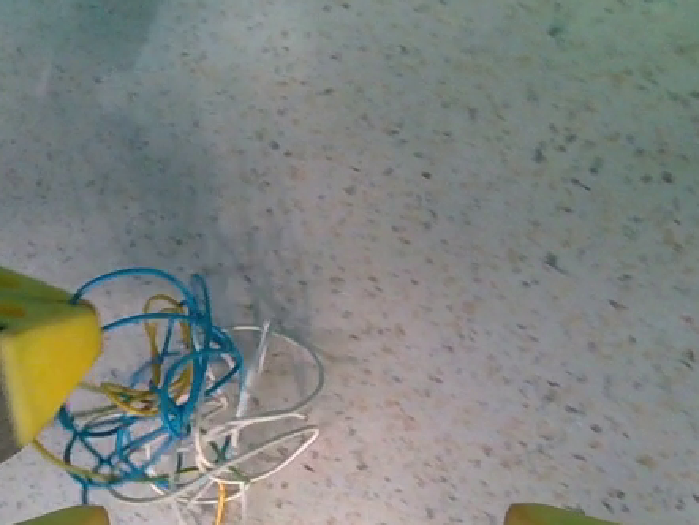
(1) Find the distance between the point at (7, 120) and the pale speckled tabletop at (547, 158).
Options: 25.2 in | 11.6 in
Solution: 11.6 in
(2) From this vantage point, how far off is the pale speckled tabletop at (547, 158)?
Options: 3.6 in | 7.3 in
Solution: 7.3 in
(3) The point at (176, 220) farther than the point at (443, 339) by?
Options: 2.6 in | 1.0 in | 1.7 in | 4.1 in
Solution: 2.6 in
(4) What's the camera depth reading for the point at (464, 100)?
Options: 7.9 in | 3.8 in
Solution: 7.9 in
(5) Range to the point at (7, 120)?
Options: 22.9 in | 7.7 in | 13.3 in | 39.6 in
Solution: 13.3 in
